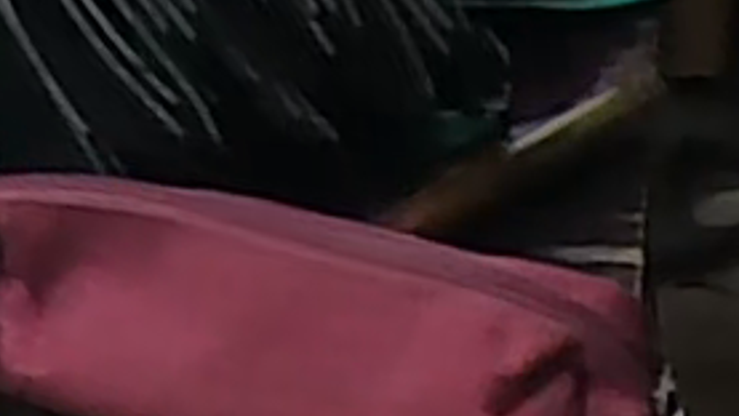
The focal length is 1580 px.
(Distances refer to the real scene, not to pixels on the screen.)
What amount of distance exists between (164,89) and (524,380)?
0.172 metres

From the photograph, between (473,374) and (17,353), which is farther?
(17,353)

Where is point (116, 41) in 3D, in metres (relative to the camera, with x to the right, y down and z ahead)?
(-0.085, -0.056, 0.530)

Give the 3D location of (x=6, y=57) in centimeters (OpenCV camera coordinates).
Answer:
(-12.4, -5.1, 53.7)

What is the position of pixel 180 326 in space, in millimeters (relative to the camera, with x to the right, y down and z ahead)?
(-55, 35, 459)

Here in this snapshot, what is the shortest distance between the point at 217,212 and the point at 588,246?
0.156m

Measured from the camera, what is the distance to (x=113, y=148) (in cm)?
52.9

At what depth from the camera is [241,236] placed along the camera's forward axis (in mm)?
458

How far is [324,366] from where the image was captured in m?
0.439

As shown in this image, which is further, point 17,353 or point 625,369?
point 17,353

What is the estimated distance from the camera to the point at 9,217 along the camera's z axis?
49.1cm

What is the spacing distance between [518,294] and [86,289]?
0.443 feet

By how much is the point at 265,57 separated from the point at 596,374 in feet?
0.557

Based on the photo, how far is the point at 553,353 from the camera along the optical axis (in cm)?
42.1

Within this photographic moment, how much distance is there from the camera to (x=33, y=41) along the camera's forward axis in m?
0.538

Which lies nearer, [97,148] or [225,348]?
[225,348]

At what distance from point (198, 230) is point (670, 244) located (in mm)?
1388

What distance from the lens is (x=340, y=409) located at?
436 millimetres

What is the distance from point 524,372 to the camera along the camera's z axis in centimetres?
42.1

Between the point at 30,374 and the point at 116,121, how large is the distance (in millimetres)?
92

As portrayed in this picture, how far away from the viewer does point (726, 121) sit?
1829 mm
